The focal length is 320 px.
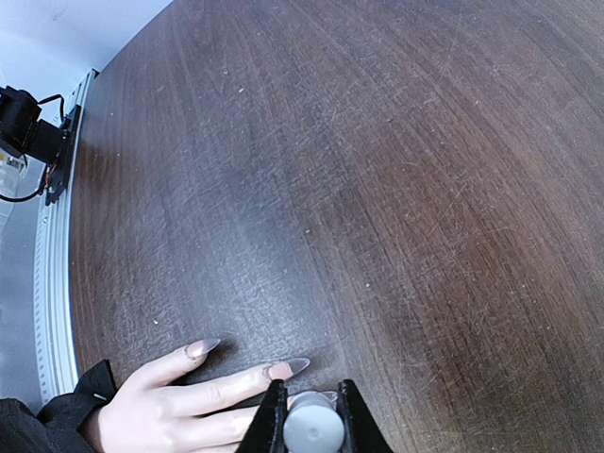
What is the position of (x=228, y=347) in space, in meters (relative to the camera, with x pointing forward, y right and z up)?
(0.181, -0.047, -0.075)

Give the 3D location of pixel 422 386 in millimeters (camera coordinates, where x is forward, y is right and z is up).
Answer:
(130, 54, -76)

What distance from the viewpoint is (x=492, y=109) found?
152 millimetres

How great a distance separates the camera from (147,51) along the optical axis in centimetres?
38.3

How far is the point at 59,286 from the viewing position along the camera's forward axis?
1.009ft

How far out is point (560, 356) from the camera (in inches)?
4.13

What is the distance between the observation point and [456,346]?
129 millimetres

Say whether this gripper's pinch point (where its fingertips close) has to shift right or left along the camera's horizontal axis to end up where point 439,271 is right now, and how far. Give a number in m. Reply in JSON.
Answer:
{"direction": "right", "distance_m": 0.062}

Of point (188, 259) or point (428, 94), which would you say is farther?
point (188, 259)

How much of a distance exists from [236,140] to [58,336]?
315 mm

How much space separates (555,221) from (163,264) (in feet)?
0.83

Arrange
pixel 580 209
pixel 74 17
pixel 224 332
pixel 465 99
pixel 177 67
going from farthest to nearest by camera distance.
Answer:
pixel 74 17, pixel 177 67, pixel 224 332, pixel 465 99, pixel 580 209

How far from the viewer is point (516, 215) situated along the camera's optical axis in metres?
0.13

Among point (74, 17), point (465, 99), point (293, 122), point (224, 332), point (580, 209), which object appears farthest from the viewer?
point (74, 17)

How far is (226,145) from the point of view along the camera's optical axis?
233mm

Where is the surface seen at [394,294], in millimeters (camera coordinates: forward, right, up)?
(150, 43, -34)

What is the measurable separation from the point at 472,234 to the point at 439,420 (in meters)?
0.09

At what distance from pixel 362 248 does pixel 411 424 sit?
0.09 m

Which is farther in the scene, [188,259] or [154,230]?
[154,230]

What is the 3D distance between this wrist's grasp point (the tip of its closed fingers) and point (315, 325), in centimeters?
7.1

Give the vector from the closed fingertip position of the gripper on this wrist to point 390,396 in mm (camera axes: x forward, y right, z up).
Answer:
(43, 39, -28)

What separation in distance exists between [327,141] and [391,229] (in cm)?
7.1

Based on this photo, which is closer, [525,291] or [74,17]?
[525,291]

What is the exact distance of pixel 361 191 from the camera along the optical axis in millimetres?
173

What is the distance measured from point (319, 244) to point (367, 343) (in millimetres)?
59

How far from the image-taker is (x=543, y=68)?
142mm

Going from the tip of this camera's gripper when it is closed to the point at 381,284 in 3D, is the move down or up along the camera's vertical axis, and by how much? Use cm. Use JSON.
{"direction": "up", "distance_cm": 2.5}
